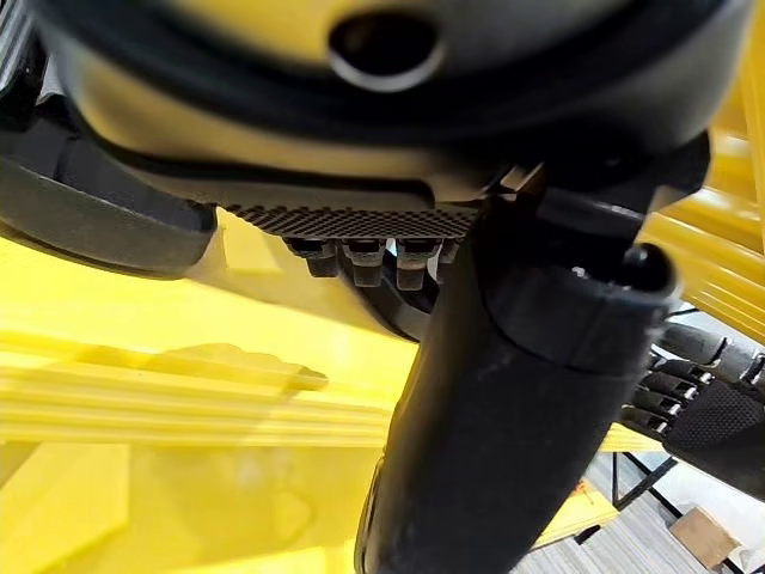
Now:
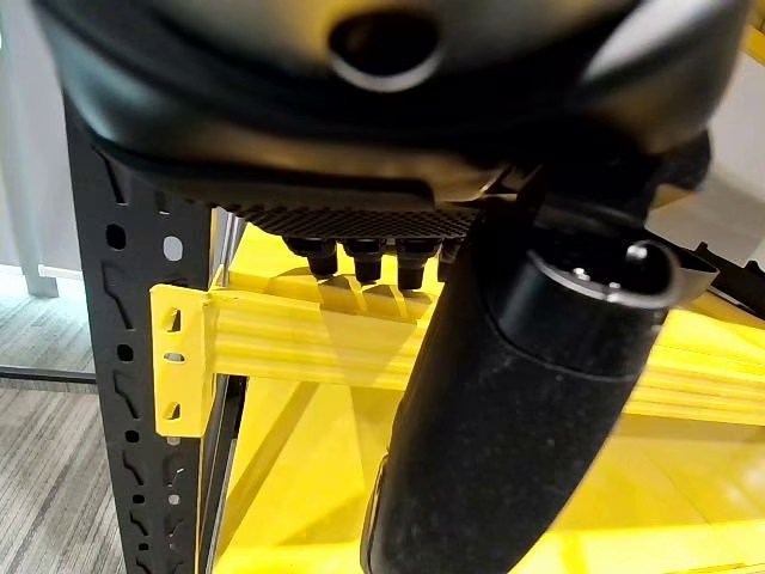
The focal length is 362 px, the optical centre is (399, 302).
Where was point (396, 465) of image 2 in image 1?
on the gripper
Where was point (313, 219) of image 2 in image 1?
on the gripper
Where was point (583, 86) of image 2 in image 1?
on the gripper
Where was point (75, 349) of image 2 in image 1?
out of view
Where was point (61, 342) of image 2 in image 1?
out of view
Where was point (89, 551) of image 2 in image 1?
out of view
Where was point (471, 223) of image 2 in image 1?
on the gripper
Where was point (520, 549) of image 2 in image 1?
on the gripper
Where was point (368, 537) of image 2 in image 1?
on the gripper
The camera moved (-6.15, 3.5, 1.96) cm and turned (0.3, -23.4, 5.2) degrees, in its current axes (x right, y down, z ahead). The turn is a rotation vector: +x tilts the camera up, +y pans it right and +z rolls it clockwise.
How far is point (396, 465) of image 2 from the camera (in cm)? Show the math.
Same point in image 1: it moves with the camera, so can't triangulate
Depth ≈ 8.9 cm
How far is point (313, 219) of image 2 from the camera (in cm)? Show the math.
Same point in image 1: it moves with the camera, so can't triangulate
Depth ≈ 8.2 cm
